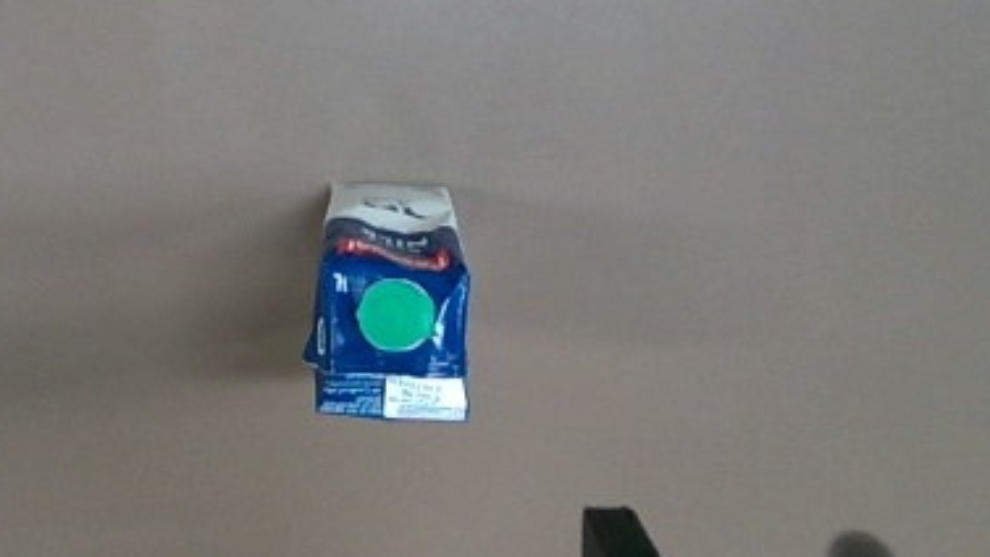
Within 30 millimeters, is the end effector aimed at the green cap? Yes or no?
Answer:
No
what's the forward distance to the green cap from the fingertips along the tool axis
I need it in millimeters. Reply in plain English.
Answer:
287 millimeters.
